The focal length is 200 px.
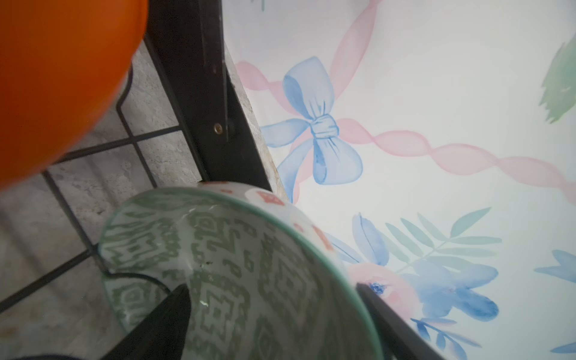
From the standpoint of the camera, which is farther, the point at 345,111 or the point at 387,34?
the point at 345,111

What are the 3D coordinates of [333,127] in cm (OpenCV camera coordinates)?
(6.9, -5.6, 23.1)

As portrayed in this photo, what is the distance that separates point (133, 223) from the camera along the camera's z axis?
0.278 ft

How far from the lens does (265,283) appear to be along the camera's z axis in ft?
0.407

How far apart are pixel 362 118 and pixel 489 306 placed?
0.927 ft

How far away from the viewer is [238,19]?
0.215 m

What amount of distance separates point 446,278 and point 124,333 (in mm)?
347

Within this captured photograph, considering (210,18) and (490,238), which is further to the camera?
(490,238)

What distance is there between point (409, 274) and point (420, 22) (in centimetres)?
28.1

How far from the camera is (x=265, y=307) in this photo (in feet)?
0.406

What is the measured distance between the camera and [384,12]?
6.84 inches

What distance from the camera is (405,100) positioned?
19.6 centimetres

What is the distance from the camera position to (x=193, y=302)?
0.123 metres

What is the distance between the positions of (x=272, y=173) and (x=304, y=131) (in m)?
0.064

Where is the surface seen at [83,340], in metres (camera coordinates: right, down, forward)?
(-0.085, 0.068, 0.091)

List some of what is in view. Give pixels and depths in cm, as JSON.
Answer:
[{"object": "grey-green bowl", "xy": [237, 265], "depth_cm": 12.7}]

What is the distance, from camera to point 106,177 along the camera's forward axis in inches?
4.27
